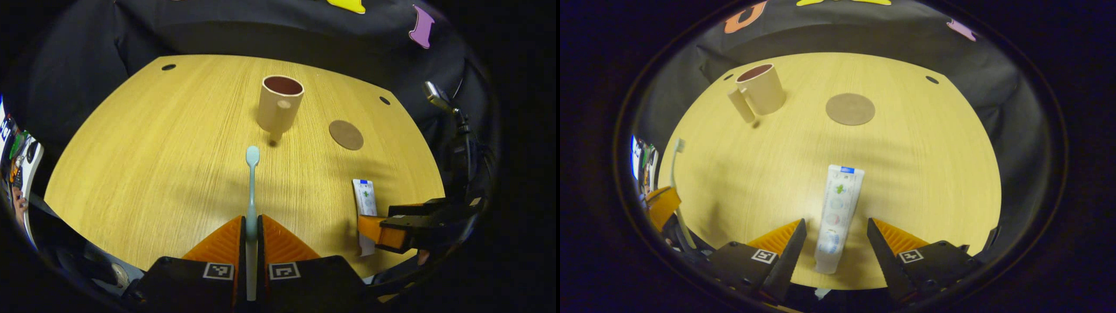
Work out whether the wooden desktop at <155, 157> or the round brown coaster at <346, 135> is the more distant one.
round brown coaster
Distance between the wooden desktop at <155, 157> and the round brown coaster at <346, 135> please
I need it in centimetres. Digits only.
39.6
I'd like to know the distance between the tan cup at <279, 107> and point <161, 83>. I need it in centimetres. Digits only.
39.0
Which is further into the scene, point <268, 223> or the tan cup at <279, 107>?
tan cup at <279, 107>
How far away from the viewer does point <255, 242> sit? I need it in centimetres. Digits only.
12.5
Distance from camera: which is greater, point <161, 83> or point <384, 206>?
point <161, 83>
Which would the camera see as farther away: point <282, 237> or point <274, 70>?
point <274, 70>
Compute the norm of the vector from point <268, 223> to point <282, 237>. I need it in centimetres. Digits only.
2.6
